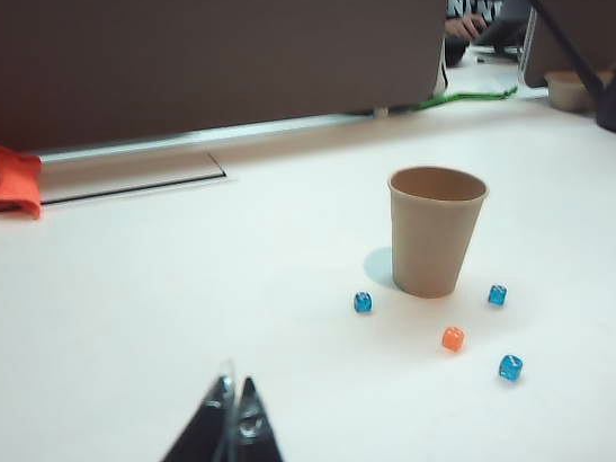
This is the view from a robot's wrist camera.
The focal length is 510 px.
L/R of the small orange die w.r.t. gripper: right
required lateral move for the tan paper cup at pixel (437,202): right
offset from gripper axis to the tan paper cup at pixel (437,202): right 0.12m / down 0.11m
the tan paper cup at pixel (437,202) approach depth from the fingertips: 0.26m
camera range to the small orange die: 0.36m
